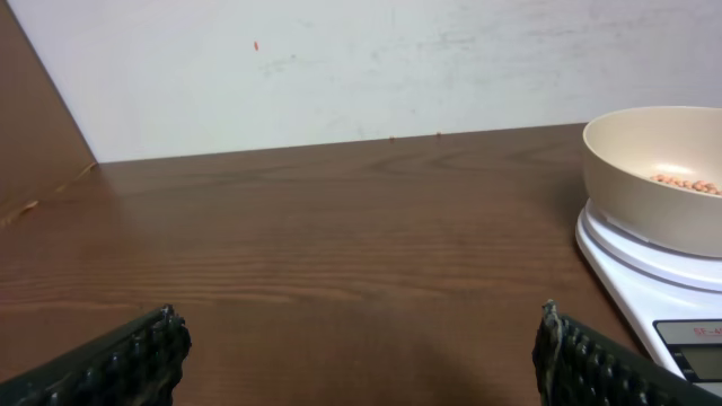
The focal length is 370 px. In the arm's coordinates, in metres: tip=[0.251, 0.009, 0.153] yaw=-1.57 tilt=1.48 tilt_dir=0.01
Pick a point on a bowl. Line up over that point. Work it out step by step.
Bowl: pixel (648, 141)
Where the gripper would land: below the picture
Error right in the picture: about 0.268 m
Error up in the picture: about 0.270 m
Picture right, in the arm's axes = (cos(yaw), sin(yaw)) = (cos(-1.57), sin(-1.57)) = (0.001, -1.000)
Picture up, in the arm's axes = (-sin(yaw), cos(yaw)) = (1.000, 0.001)
Move = error right * picture right + error up * picture up = 0.268 * (0.001, -1.000) + 0.270 * (1.000, 0.001) = (0.270, -0.268) m
Target = tip + move = (0.251, 0.009) + (0.270, -0.268) = (0.521, -0.259) m
Distance to move = sqrt(0.270^2 + (-0.268)^2) = 0.380 m
Lined up to begin with (within 0.02 m)? 0.380 >= 0.02, so no
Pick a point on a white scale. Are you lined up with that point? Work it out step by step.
White scale: pixel (662, 282)
Where the gripper would land: below the picture
Error right in the picture: about 0.208 m
Error up in the picture: about 0.137 m
Picture right, in the arm's axes = (cos(yaw), sin(yaw)) = (cos(-1.57), sin(-1.57)) = (0.001, -1.000)
Picture up, in the arm's axes = (-sin(yaw), cos(yaw)) = (1.000, 0.001)
Move = error right * picture right + error up * picture up = 0.208 * (0.001, -1.000) + 0.137 * (1.000, 0.001) = (0.137, -0.208) m
Target = tip + move = (0.251, 0.009) + (0.137, -0.208) = (0.388, -0.199) m
Distance to move = sqrt(0.137^2 + (-0.208)^2) = 0.249 m
Lined up (within 0.02 m)? 0.249 >= 0.02, so no
